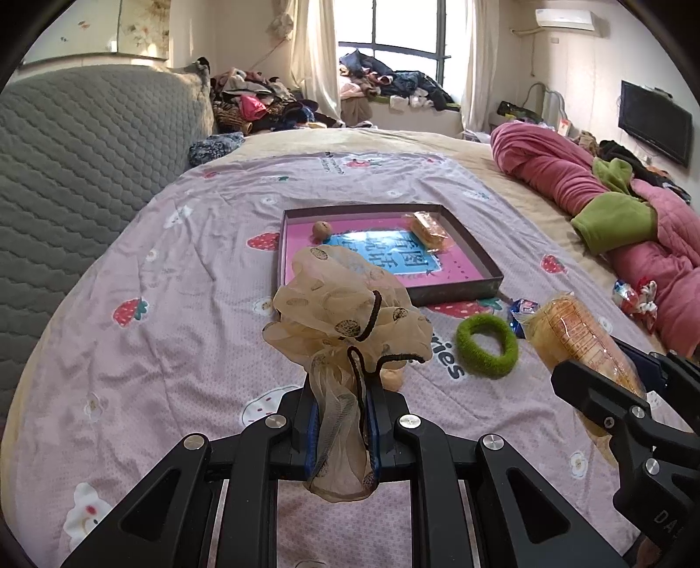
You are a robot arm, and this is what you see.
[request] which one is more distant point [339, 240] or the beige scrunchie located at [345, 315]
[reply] point [339, 240]
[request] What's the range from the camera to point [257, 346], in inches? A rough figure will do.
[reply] 11 inches
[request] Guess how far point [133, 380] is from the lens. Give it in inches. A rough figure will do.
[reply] 9 inches
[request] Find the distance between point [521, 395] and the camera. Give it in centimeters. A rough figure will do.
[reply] 22 centimeters
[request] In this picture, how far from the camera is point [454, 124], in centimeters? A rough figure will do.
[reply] 236 centimeters
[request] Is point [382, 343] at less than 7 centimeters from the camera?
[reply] no
